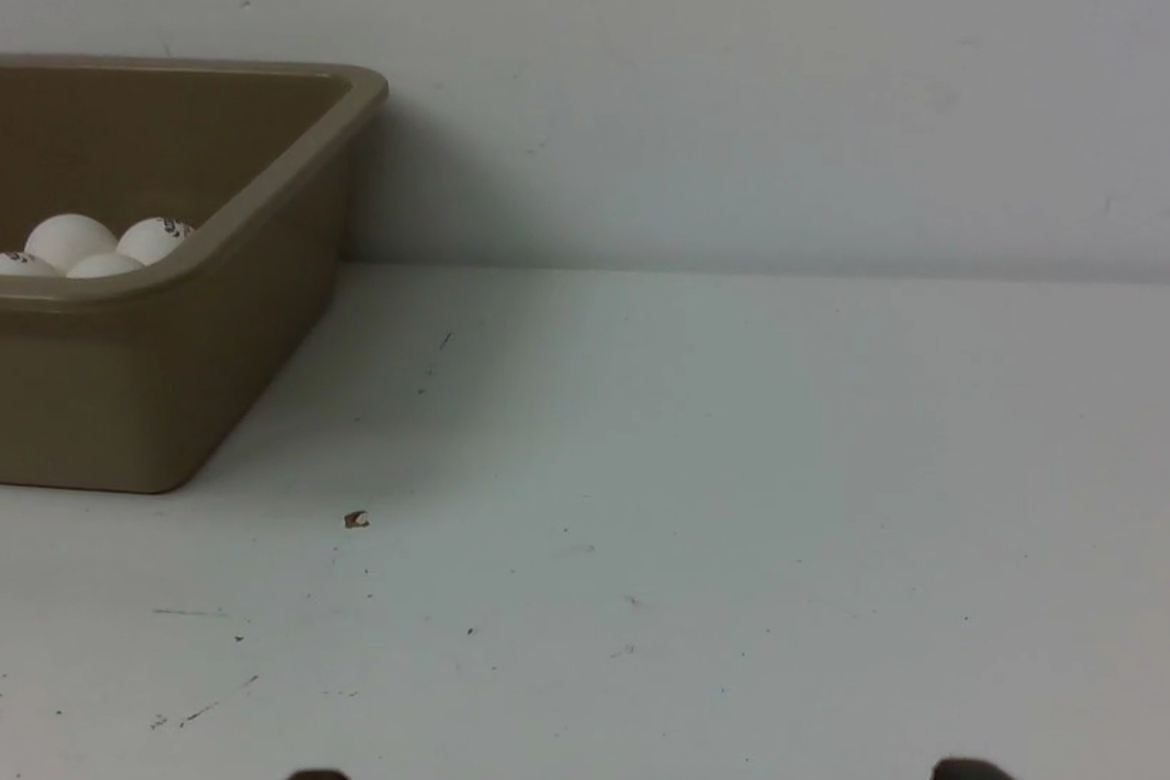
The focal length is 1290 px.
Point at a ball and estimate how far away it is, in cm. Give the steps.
Position in the image: (73, 235)
Endpoints: (34, 254), (101, 225)
Size in the image = √((101 - 34)² + (254 - 225)²) = 73 px
Real size ≈ 3.0 cm
Depth = focal length × real size / size in the image = 1290 × 3.0 / 73 = 53.0 cm
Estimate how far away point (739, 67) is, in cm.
54.1
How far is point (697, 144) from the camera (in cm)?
56.3
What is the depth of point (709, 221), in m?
0.584
